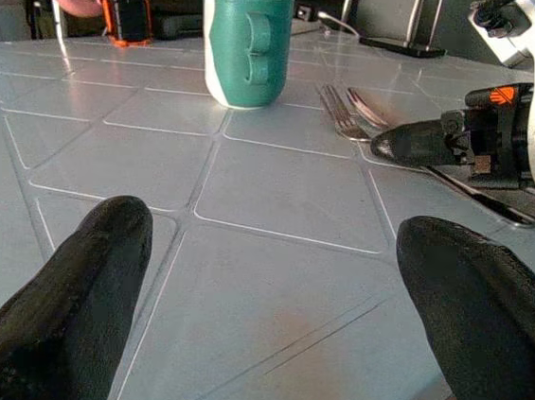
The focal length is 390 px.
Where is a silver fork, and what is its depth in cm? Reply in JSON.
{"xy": [346, 127], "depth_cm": 32.5}
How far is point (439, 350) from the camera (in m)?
0.081
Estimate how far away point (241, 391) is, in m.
0.122
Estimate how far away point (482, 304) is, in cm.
6.8
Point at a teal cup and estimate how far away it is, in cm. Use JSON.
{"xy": [247, 27], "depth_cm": 30.8}
